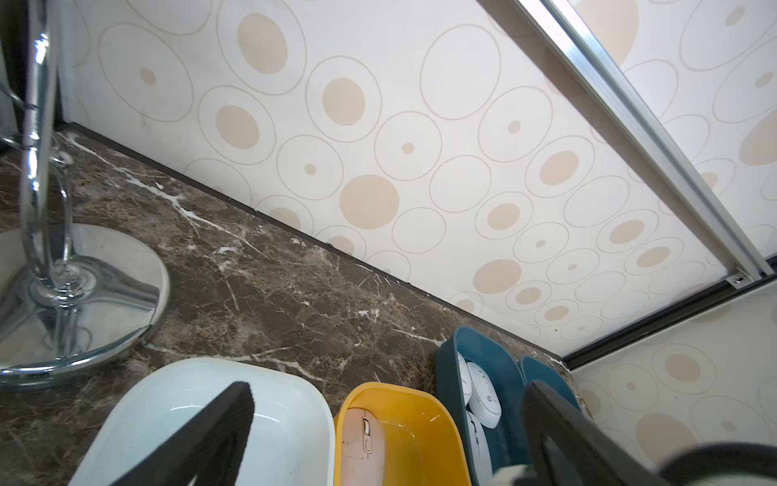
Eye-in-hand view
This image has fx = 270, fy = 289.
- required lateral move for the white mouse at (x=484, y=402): right
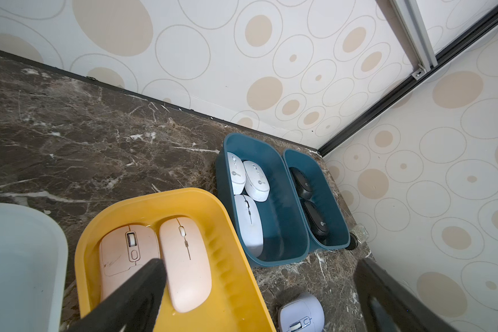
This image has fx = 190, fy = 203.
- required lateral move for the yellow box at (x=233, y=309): left
